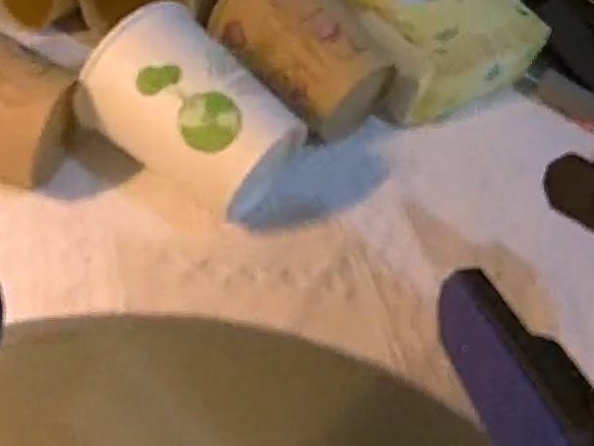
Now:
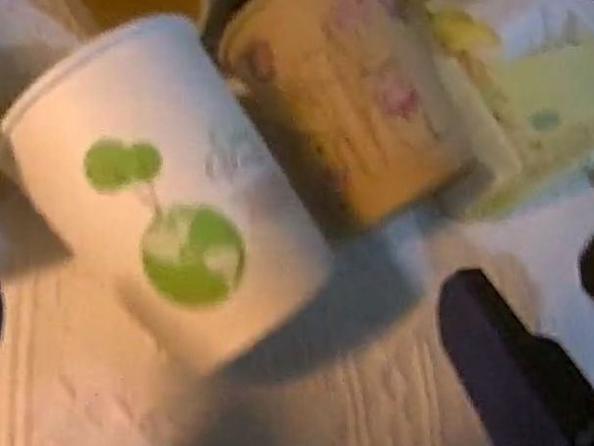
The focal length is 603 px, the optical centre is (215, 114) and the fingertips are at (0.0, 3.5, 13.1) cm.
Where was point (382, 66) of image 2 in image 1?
[312, 13]
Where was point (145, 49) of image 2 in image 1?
[159, 18]
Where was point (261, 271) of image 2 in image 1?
[252, 121]
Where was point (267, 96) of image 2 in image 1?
[244, 54]
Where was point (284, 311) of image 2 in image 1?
[271, 144]
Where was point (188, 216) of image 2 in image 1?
[203, 98]
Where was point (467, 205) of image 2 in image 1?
[406, 110]
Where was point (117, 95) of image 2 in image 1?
[148, 44]
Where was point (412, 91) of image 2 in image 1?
[336, 25]
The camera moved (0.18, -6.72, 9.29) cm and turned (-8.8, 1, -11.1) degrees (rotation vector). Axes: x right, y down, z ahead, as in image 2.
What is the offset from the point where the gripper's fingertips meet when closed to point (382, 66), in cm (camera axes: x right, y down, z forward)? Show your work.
Same point in image 1: (312, 13)
Lens distortion: small
Without the rotation = (312, 13) rotated by (8.8, -1, 11.1) degrees = (332, -64)
Disparity in y = -64 − 66 = -130 px
Pixels from centre = -64 − 114 = -178 px
Depth = (focal length × move down − pixels from centre × move ahead) ÷ disparity = (603 × (-6.72) − (-178) × 9.29) ÷ (-130) = (-4052.16 − (-1653.62)) ÷ (-130) = -2398.54 ÷ (-130) = 18.5 cm
Right of the camera ≈ 5.3 cm
Down from the camera ≈ -1.5 cm
Offset = (right, down, depth) − fingertips = (5.3, -1.5, 18.5) − (0.0, 3.5, 13.1) = (5.3, -5.0, 5.4) cm
If I closed now, would that point be between the fingertips? no
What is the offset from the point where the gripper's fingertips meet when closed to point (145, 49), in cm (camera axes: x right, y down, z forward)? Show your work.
Same point in image 1: (159, 18)
Lens distortion: small
Without the rotation = (159, 18) rotated by (8.8, -1, 11.1) degrees = (176, -90)
Disparity in y = -90 − 49 = -139 px
Pixels from centre = -90 − 114 = -204 px
Depth = (focal length × move down − pixels from centre × move ahead) ÷ disparity = (603 × (-6.72) − (-204) × 9.29) ÷ (-139) = (-4052.16 − (-1895.16)) ÷ (-139) = -2157 ÷ (-139) = 15.5 cm
Right of the camera = (x − centre x) × depth ÷ focal length = (145 − 215) × 15.5 ÷ 603 = -1.8 cm
Down from the camera = (y − centre y) × depth ÷ focal length = (49 − 114) × 15.5 ÷ 603 = -1.7 cm
Offset = (right, down, depth) − fingertips = (-1.8, -1.7, 15.5) − (0.0, 3.5, 13.1) = (-1.8, -5.2, 2.4) cm
If I closed now, would that point be between the fingertips? no
